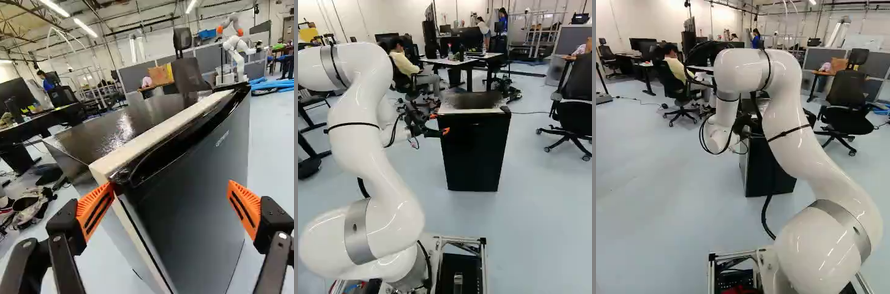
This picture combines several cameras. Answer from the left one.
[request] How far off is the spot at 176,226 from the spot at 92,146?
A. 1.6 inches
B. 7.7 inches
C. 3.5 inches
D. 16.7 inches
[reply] B
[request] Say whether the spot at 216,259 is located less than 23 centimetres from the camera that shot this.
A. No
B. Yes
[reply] A
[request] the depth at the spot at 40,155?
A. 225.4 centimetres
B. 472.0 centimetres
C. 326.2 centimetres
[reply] C
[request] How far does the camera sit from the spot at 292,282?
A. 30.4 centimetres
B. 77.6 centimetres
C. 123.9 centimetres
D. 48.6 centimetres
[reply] D
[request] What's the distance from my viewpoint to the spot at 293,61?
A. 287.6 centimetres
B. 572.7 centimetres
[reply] A
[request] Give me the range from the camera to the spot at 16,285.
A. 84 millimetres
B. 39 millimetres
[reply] A
